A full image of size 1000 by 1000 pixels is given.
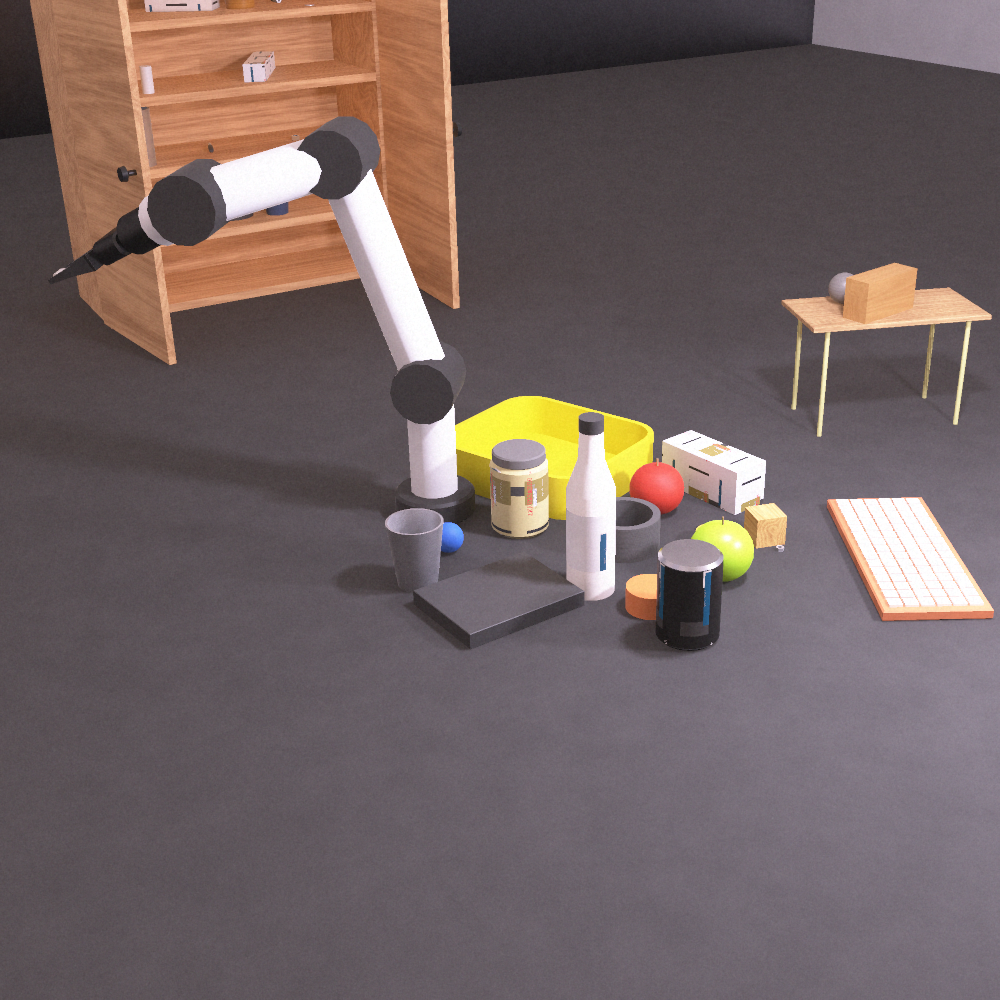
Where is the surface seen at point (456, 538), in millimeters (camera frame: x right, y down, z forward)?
(-56, 50, 1750)

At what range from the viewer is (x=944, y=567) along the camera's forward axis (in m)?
1.668

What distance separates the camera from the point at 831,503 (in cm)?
184.0

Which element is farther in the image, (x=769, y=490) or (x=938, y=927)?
(x=769, y=490)

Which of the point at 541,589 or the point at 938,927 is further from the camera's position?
the point at 541,589

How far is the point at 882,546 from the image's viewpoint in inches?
67.75

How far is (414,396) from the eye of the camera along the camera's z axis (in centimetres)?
175.9

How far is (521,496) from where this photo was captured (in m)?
1.766

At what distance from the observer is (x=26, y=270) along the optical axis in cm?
300.9

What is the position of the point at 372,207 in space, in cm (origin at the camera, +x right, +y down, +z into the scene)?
(-15.9, -36.5, 168.1)

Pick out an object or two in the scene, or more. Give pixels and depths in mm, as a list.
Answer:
- box [716,471]: 1849 mm
- block [879,293]: 1993 mm

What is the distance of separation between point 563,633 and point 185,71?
5.656 feet

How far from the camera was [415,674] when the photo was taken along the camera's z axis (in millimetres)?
1515

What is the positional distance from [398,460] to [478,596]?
46.6cm

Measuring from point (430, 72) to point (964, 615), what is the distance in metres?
1.490

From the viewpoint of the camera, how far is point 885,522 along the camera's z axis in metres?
1.780

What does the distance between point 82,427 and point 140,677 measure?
0.783 metres

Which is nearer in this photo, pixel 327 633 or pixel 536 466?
pixel 327 633
